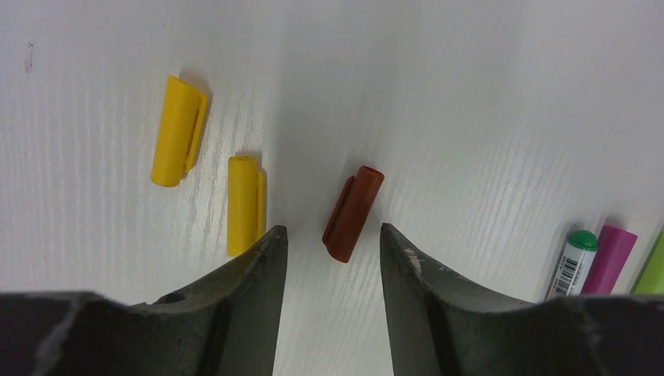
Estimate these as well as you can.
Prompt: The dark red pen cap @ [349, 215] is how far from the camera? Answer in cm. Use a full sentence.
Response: From the lens, the dark red pen cap @ [349, 215] is about 14 centimetres away.

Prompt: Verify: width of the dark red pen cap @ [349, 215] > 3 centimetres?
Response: No

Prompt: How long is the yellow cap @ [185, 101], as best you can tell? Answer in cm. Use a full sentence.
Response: A ruler laid along the yellow cap @ [185, 101] would read about 4 centimetres.

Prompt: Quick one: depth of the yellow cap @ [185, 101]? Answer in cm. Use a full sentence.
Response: From where the picture was taken, the yellow cap @ [185, 101] is about 12 centimetres away.

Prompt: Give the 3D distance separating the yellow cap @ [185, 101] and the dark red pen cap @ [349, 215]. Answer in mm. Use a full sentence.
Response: The distance of the yellow cap @ [185, 101] from the dark red pen cap @ [349, 215] is about 78 millimetres.

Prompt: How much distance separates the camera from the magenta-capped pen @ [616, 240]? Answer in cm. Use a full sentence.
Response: The magenta-capped pen @ [616, 240] is at a depth of 15 centimetres.

